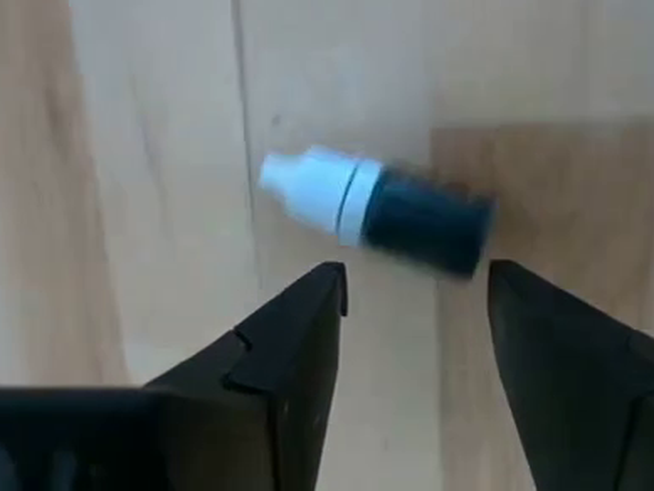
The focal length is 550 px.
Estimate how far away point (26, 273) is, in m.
0.16
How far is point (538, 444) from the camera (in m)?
0.08
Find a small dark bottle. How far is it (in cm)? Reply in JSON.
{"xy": [392, 212], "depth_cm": 10.6}
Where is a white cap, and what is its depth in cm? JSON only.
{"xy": [321, 180], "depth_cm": 11.3}
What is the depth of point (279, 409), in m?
0.06
